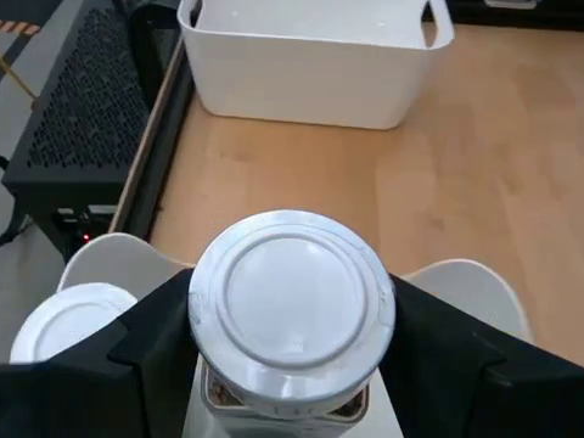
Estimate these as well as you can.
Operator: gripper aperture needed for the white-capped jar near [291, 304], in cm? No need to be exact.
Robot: 4 cm
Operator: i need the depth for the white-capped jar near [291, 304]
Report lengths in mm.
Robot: 82 mm
